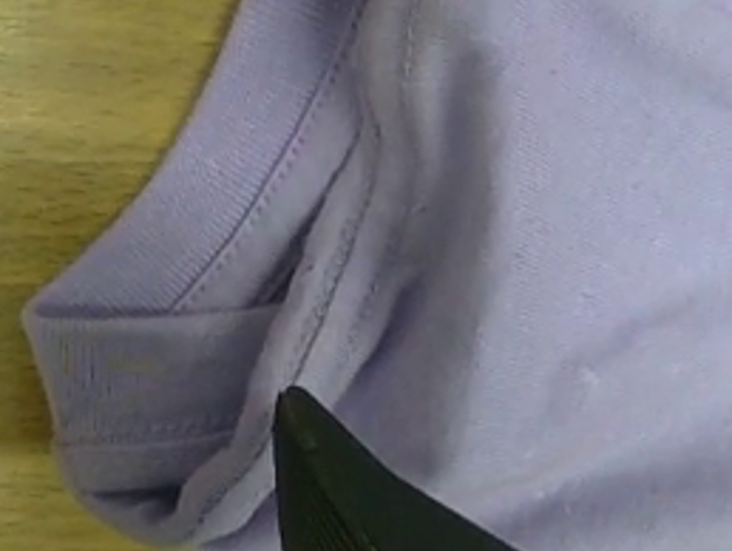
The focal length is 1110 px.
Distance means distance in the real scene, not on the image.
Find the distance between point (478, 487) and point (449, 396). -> Approximately 1.6 centimetres.
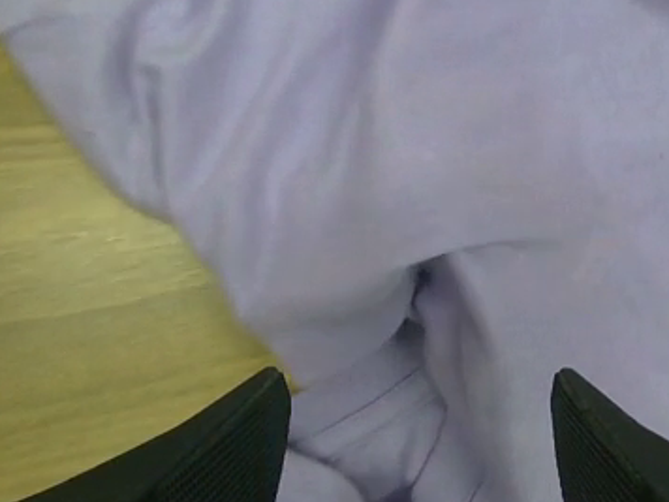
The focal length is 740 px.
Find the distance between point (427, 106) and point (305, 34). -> Approximately 5.2 centimetres.
